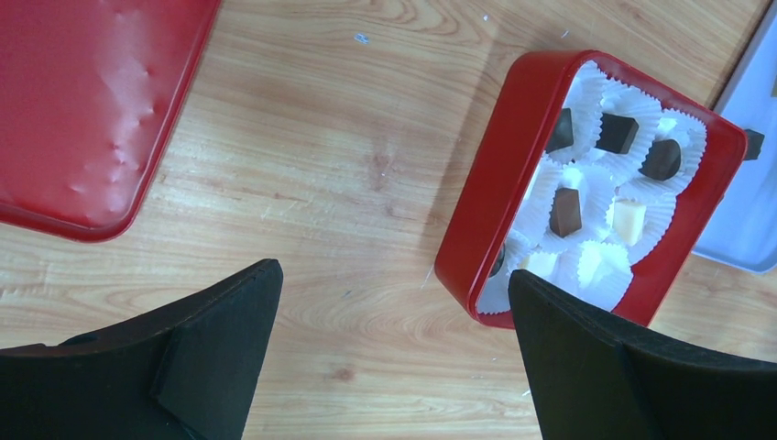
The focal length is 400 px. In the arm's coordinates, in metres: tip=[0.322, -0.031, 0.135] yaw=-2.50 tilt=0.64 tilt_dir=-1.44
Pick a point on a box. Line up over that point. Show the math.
Box: pixel (486, 211)
Going straight down, the gripper lands at: (332, 194)
Offset right in the picture ≈ 0.094 m
Offset up in the picture ≈ -0.009 m
Picture right, in the arm's axes = (cos(yaw), sin(yaw)) = (cos(-2.50), sin(-2.50)) = (-0.801, -0.598)
Picture up, in the arm's axes = (-sin(yaw), cos(yaw)) = (0.598, -0.801)
Move = offset right × picture right + offset up × picture up = 0.094 × (-0.801, -0.598) + (-0.009) × (0.598, -0.801) = (-0.081, -0.049) m
New position = tip + move = (0.322, -0.031) + (-0.081, -0.049) = (0.241, -0.080) m
Distance to move = √((-0.081)² + (-0.049)²) = 0.095 m
Lined up to begin with (within 0.02 m)? 0.095 ≥ 0.02, so no
